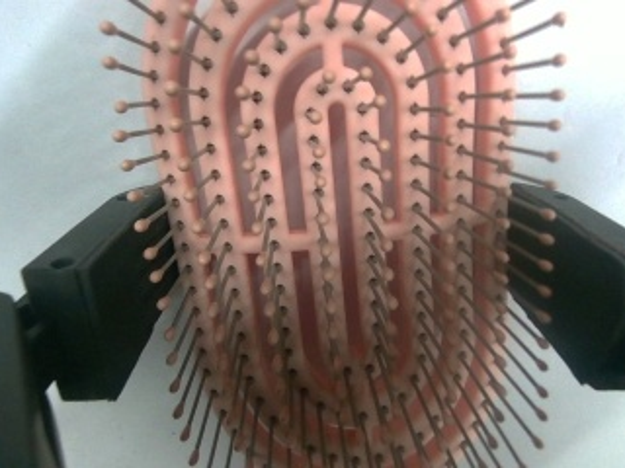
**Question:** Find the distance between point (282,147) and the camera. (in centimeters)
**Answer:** 7.9

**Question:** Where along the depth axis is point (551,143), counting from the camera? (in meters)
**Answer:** 0.093

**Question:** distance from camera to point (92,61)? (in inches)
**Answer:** 3.3

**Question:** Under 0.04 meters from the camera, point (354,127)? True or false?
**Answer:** false

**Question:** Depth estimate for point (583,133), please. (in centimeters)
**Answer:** 9.3

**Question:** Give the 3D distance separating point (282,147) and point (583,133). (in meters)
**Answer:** 0.068

